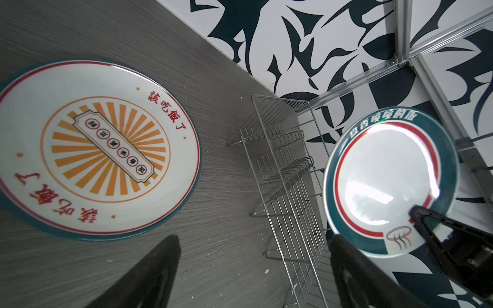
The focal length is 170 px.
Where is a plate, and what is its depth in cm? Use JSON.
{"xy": [100, 151], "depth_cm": 19.9}
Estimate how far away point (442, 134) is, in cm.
21.1
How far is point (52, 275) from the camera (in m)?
0.15
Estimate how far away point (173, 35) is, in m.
0.35
